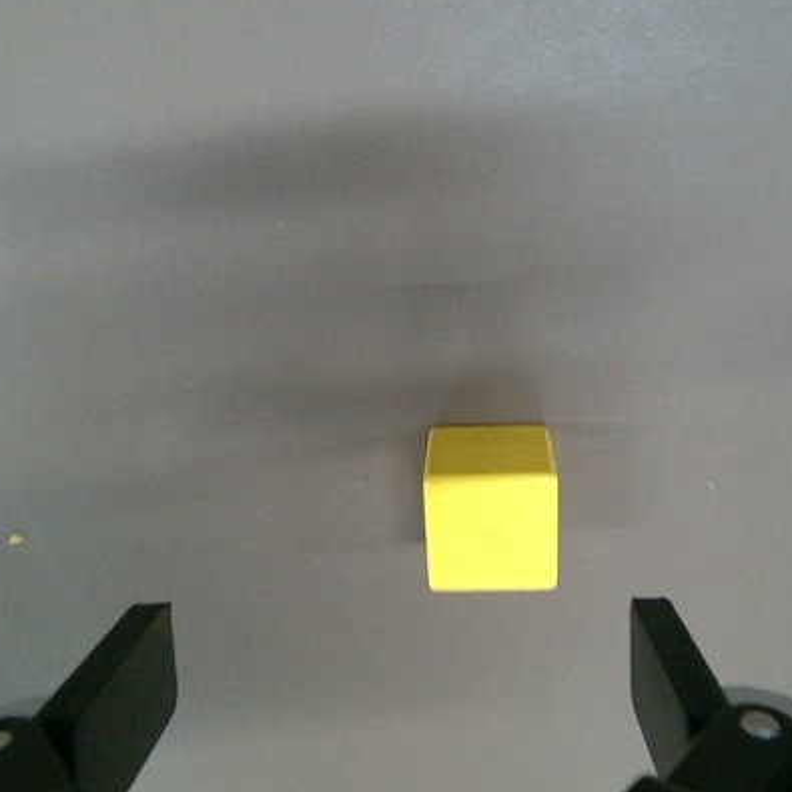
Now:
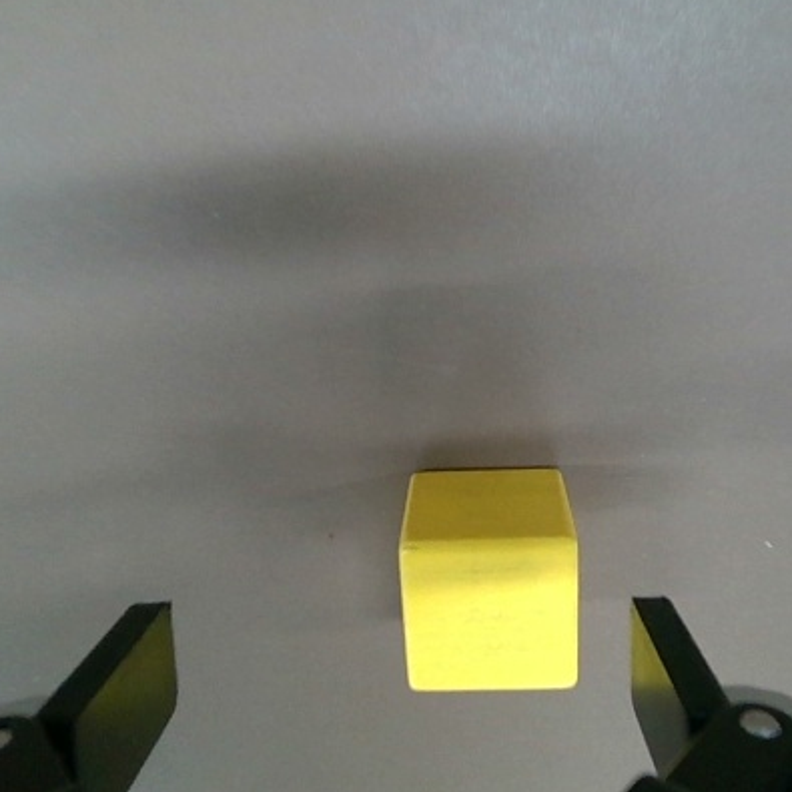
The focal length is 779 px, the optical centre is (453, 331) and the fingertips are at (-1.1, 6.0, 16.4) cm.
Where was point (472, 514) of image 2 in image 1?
[478, 457]
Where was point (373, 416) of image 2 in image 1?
[396, 369]
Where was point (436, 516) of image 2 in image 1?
[450, 460]
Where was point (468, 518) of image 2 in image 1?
[475, 460]
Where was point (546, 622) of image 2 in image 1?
[533, 538]
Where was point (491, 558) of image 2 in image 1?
[492, 491]
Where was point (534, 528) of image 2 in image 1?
[525, 469]
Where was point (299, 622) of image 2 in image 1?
[340, 544]
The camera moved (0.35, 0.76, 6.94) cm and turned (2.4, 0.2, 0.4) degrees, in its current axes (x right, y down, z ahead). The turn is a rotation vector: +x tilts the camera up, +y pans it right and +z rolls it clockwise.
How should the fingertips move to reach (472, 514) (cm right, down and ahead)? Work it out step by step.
In image 1: (478, 457)
Lens distortion: small
With the camera's turn undone = (478, 457) rotated by (-2.4, -0.2, -0.4) degrees = (476, 491)
Disparity in y = 491 - 514 = -23 px
Pixels from centre = 491 - 331 = 160 px
Depth = (focal length * move down - pixels from centre * move ahead) / disparity = (779 * 0.76 - 160 * 6.94) / (-23) = (592.04 - 1110.4) / (-23) = -518.36 / (-23) = 22.5 cm
Right of the camera = (x - centre x) * depth / focal length = (472 - 453) * 22.5 / 779 = 0.5 cm
Down from the camera = (y - centre y) * depth / focal length = (514 - 331) * 22.5 / 779 = 5.3 cm
From the fingertips = (right, down, depth) - fingertips = (0.5, 5.3, 22.5) - (-1.1, 6.0, 16.4) = (1.6, -0.7, 6.1) cm
Is that point where the fingertips would close? no
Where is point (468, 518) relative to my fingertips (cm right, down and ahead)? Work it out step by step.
In image 1: (475, 460)
Lens distortion: small
With the camera's turn undone = (475, 460) rotated by (-2.4, -0.2, -0.4) degrees = (473, 494)
Disparity in y = 494 - 518 = -24 px
Pixels from centre = 494 - 331 = 163 px
Depth = (focal length * move down - pixels from centre * move ahead) / disparity = (779 * 0.76 - 163 * 6.94) / (-24) = (592.04 - 1131.22) / (-24) = -539.18 / (-24) = 22.5 cm
Right of the camera = (x - centre x) * depth / focal length = (468 - 453) * 22.5 / 779 = 0.4 cm
Down from the camera = (y - centre y) * depth / focal length = (518 - 331) * 22.5 / 779 = 5.4 cm
From the fingertips = (right, down, depth) - fingertips = (0.4, 5.4, 22.5) - (-1.1, 6.0, 16.4) = (1.5, -0.6, 6.1) cm
Is that point where the fingertips would close? no
